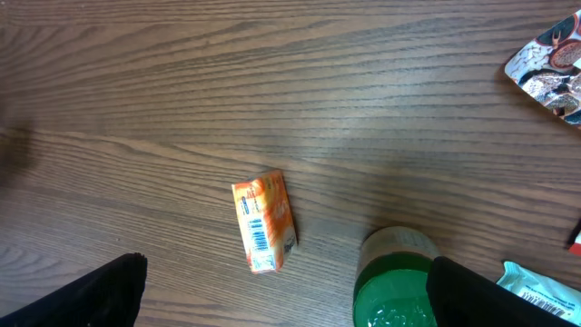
I'm trying to aim at the packet at 554,296 — tell me the sideways and up/down shift. I need it in centimetres. Format: JSON Count right and up as positive.
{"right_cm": 18.4, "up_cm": -9.7}
Is the fingertip distance to the orange pack shorter than 8cm? Format: JSON
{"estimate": false}
How far to go forward till I'm level with the packet at 554,296, in centimetres? Format: JSON
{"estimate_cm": 7.5}
